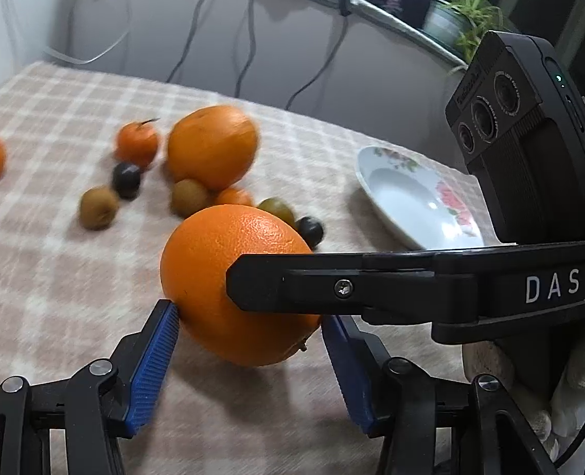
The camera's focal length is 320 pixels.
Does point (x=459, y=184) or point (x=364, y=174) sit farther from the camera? Point (x=459, y=184) is the more distant one.
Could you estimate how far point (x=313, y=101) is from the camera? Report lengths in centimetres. Point (x=313, y=101) sits about 59.7 centimetres away.
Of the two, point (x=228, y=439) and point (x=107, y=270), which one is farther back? My answer is point (x=107, y=270).
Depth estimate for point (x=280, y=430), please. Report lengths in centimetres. Looks like 14.3 centimetres.
